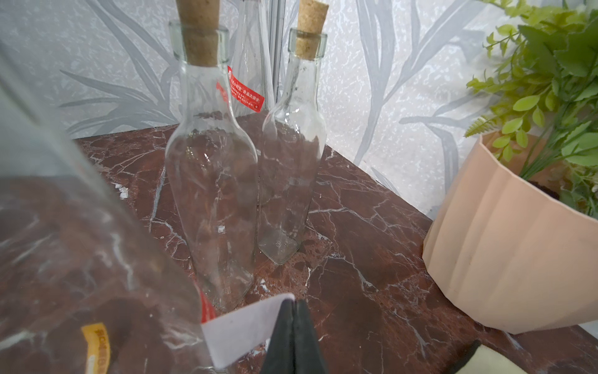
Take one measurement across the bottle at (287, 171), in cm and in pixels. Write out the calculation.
Real span ≈ 25.0 cm
Edges: (273, 260), (310, 33)
Span in pixels = √((310 - 273)² + (260 - 33)²) = 230 px
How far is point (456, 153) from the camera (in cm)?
38.3
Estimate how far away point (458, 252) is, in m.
0.261
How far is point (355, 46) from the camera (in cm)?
47.7
